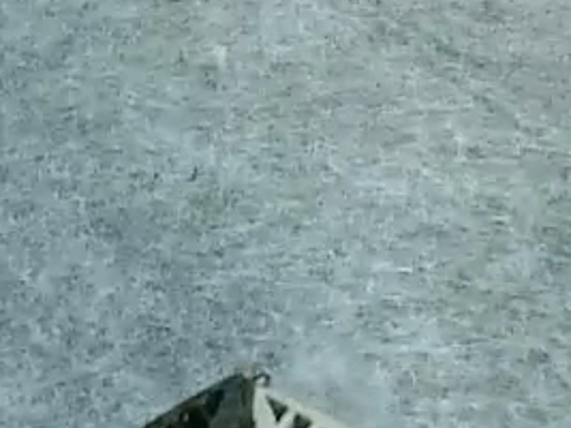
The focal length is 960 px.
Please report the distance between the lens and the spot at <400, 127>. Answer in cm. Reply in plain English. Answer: Relative to the camera, the spot at <400, 127> sits at a depth of 20.8 centimeters.
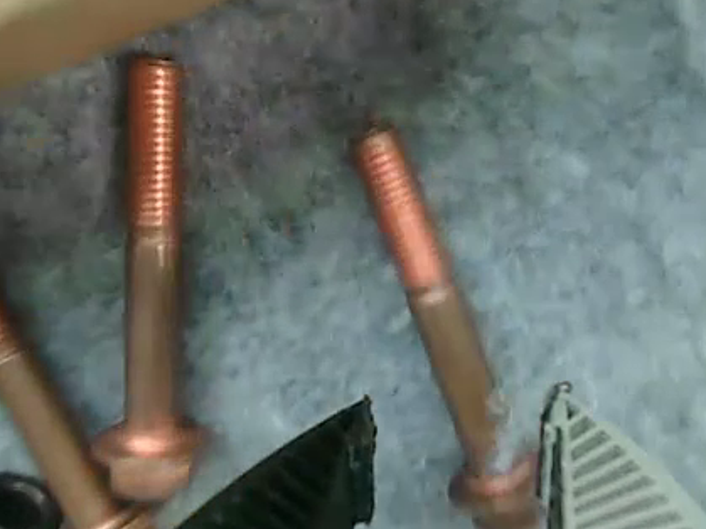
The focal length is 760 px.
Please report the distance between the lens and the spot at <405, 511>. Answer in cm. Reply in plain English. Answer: Relative to the camera, the spot at <405, 511> sits at a depth of 15.0 centimeters.
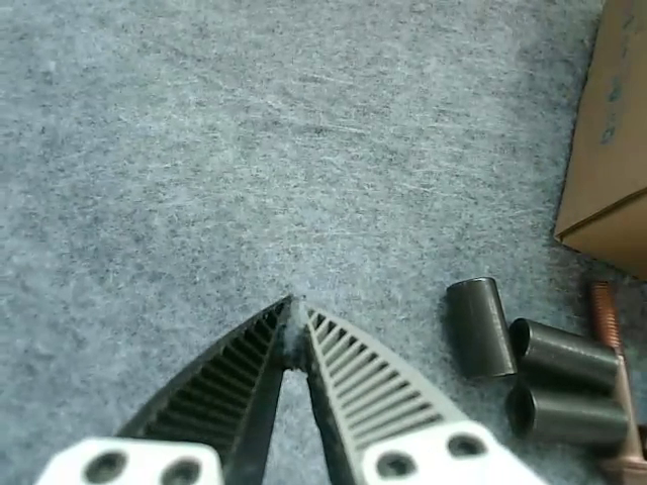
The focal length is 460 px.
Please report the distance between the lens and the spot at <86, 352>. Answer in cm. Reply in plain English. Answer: Relative to the camera, the spot at <86, 352> sits at a depth of 14.9 centimeters.
